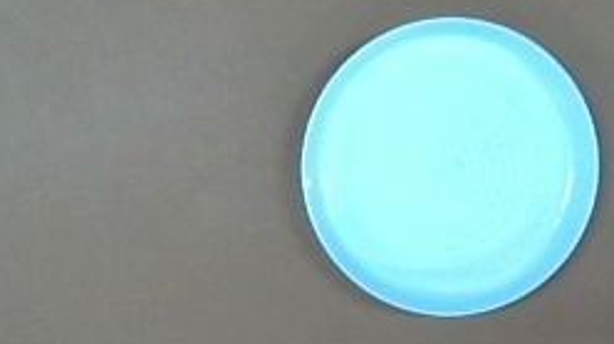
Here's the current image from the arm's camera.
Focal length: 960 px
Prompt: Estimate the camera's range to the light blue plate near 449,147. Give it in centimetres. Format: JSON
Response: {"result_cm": 61.5}

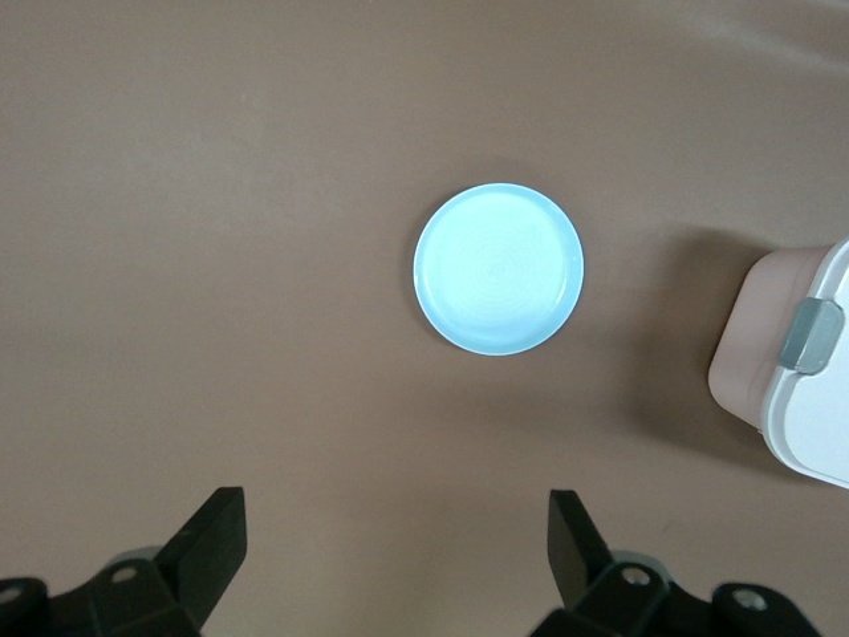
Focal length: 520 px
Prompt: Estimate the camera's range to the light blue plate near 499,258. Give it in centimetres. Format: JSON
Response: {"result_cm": 57.1}

